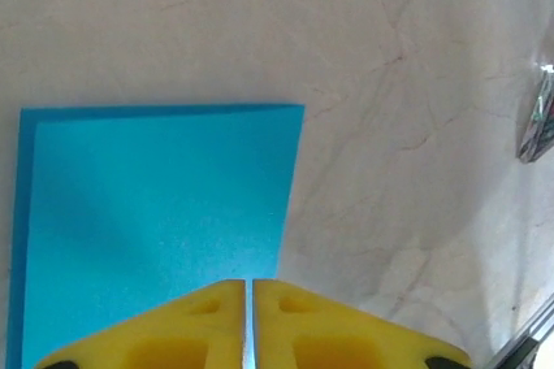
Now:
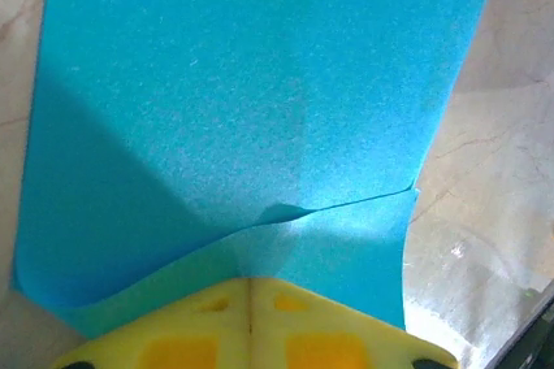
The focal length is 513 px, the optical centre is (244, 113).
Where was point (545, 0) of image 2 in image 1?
[348, 211]
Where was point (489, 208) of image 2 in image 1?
hidden
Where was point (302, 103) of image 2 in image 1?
hidden
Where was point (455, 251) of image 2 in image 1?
out of view
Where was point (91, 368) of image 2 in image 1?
on the gripper
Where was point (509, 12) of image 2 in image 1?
[309, 233]
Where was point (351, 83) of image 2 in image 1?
hidden
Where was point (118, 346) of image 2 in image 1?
on the gripper
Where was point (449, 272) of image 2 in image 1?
out of view
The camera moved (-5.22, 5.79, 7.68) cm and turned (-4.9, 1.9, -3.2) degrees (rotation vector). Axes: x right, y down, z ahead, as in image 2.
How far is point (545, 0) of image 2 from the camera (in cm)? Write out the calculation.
In image 1: (348, 211)
Lens distortion: small
Without the rotation = (348, 211) rotated by (4.9, -1.9, 3.2) degrees = (325, 171)
Shift in x = 325 - 545 = -220 px
Pixels from centre = 325 - 244 = 81 px
Depth = (focal length × move right - pixels from centre × move ahead) / shift = (513 × (-5.22) - 81 × 7.68) / (-220) = (-2677.86 - 622.08) / (-220) = -3299.94 / (-220) = 15.0 cm
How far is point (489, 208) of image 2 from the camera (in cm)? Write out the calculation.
In image 1: hidden, so can't triangulate
Estimated depth ≈ 18.4 cm
